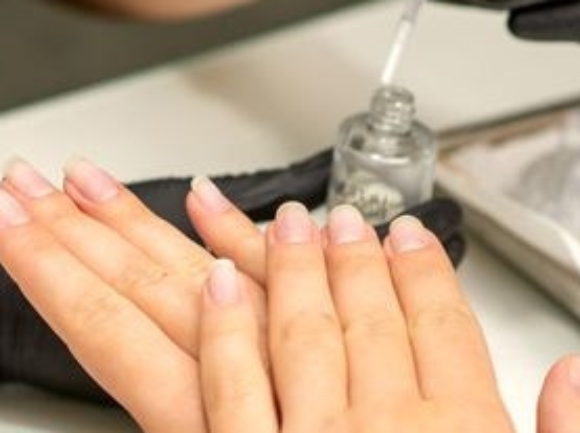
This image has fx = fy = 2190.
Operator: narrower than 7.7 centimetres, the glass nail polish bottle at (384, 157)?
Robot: yes
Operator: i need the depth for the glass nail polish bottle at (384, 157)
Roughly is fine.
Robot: 70 centimetres
